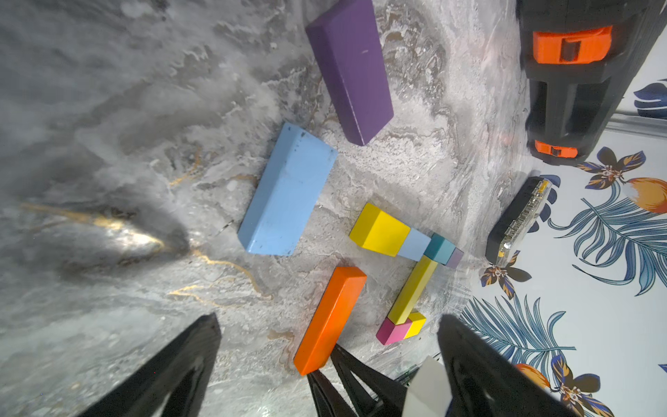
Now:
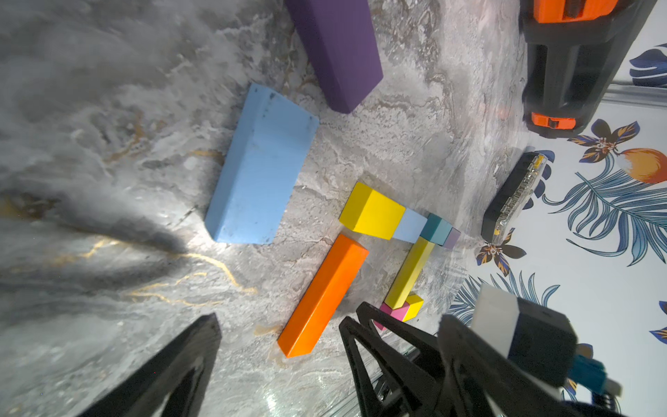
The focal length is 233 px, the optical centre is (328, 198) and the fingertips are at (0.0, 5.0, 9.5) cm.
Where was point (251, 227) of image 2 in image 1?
[277, 241]
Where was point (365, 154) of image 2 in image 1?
[375, 178]
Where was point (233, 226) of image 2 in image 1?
[263, 239]
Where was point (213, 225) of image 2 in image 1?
[246, 238]
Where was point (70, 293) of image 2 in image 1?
[131, 289]
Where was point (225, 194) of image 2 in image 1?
[259, 213]
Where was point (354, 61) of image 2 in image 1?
[369, 103]
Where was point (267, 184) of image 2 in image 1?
[292, 205]
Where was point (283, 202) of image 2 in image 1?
[304, 220]
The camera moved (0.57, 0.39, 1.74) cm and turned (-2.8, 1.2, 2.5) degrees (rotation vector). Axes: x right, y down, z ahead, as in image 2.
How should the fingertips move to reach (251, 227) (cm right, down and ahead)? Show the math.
Match in image 1: (277, 241)
Lens distortion: small
Without the rotation = (277, 241) rotated by (2.8, -1.2, -2.5) degrees = (274, 232)
Parallax in x = 274 − 251 = 23 px
Pixels from centre = 274 − 328 = -54 px
Depth = (focal length × move right − pixels from centre × move ahead) ÷ parallax = (233 × 0.57 − (-54) × 1.74) ÷ 23 = (132.81 − (-93.96)) ÷ 23 = 226.77 ÷ 23 = 9.9 cm
Right of the camera = (x − centre x) × depth ÷ focal length = (251 − 328) × 9.9 ÷ 233 = -3.3 cm
Down from the camera = (y − centre y) × depth ÷ focal length = (227 − 198) × 9.9 ÷ 233 = 1.2 cm
Offset = (right, down, depth) − fingertips = (-3.3, 1.2, 9.9) − (0.0, 5.0, 9.5) = (-3.3, -3.8, 0.4) cm
Between the fingers? no
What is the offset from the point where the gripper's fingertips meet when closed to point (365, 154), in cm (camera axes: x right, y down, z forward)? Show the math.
Match in image 1: (375, 178)
Lens distortion: small, but non-square pixels can throw off triangulation
Estimated depth ≈ 15.8 cm
Right of the camera ≈ 2.5 cm
Down from the camera ≈ -2.8 cm
Offset = (right, down, depth) − fingertips = (2.5, -2.8, 15.8) − (0.0, 5.0, 9.5) = (2.5, -7.8, 6.3) cm
Between the fingers? no
